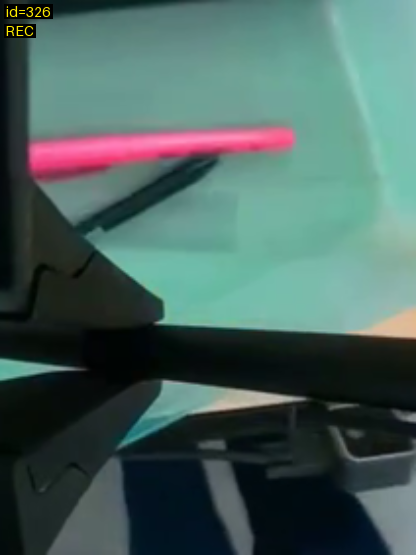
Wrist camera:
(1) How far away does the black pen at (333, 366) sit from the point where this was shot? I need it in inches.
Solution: 3.0
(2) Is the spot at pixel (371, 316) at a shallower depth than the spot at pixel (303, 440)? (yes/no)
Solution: yes
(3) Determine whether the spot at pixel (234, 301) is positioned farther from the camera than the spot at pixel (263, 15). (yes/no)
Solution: yes
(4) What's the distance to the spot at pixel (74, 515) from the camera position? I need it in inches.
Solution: 59.3
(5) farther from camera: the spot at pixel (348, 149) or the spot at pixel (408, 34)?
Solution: spot at pixel (348, 149)
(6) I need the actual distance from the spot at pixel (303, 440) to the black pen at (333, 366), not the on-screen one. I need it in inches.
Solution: 10.1
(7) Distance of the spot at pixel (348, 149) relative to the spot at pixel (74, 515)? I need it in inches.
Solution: 59.4
